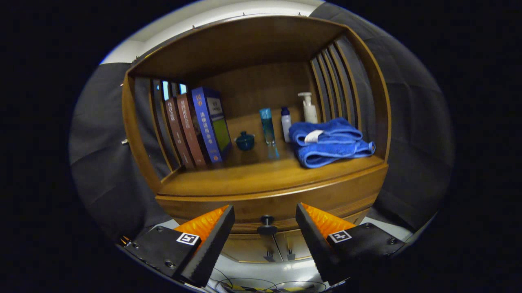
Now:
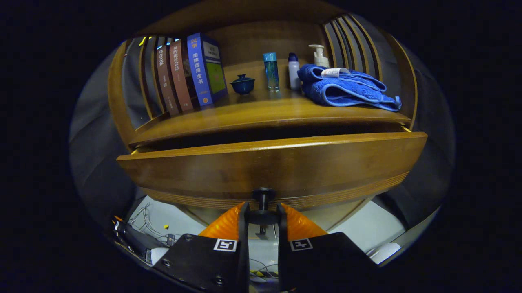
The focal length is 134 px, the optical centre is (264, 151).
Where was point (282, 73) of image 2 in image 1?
[277, 125]
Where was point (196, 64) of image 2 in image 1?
[204, 124]
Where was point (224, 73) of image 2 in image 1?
[227, 127]
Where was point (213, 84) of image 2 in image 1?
[220, 141]
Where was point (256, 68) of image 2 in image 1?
[255, 121]
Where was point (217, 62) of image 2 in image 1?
[221, 117]
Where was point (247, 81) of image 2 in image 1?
[249, 141]
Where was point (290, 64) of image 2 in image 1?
[283, 118]
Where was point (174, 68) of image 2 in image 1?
[185, 125]
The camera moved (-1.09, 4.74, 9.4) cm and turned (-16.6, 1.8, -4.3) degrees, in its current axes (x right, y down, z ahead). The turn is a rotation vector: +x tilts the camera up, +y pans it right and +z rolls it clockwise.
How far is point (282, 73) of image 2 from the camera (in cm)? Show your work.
In image 1: (277, 125)
Lens distortion: too large to triangulate
Estimated depth ~ 40.8 cm
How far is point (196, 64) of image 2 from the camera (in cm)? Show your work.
In image 1: (204, 124)
Lens distortion: too large to triangulate
Estimated depth ~ 24.8 cm
